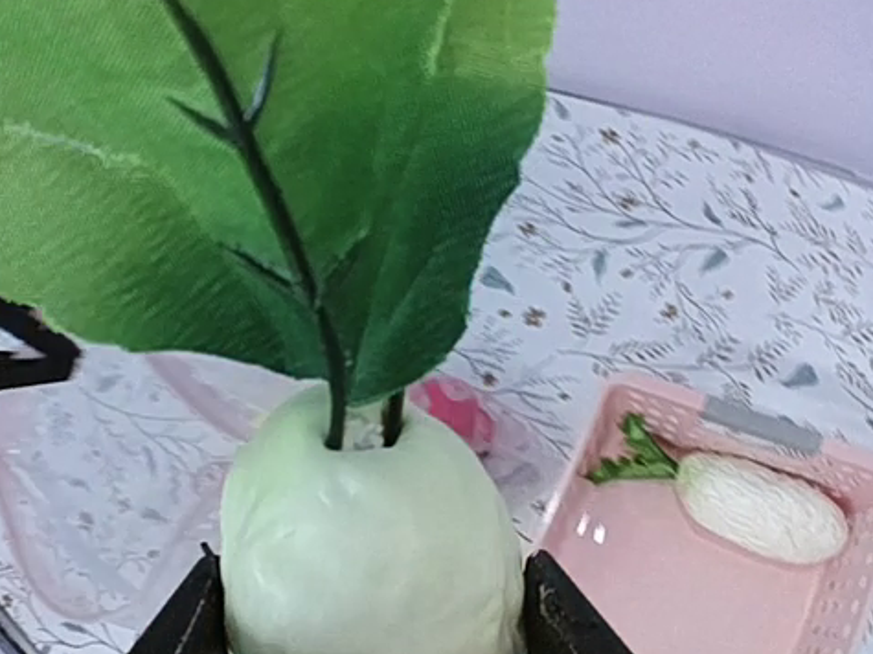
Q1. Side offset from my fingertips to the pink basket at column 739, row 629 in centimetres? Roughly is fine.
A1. Roughly 24 cm to the right for the pink basket.

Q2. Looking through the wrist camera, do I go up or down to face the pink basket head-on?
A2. Head down to aim at the pink basket.

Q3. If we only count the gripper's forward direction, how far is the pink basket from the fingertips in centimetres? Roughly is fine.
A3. Estimated 12 cm.

